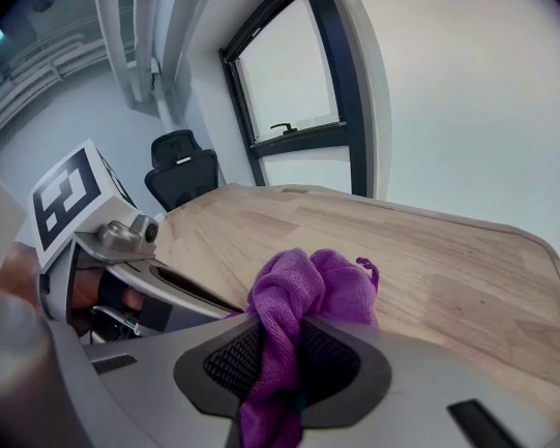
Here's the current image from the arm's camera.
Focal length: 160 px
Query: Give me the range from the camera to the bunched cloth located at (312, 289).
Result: The bunched cloth located at (312, 289) sits about 10 centimeters away.
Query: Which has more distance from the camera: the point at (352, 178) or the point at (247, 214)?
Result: The point at (352, 178), I'd say.
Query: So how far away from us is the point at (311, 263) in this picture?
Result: The point at (311, 263) sits about 11 centimeters away.
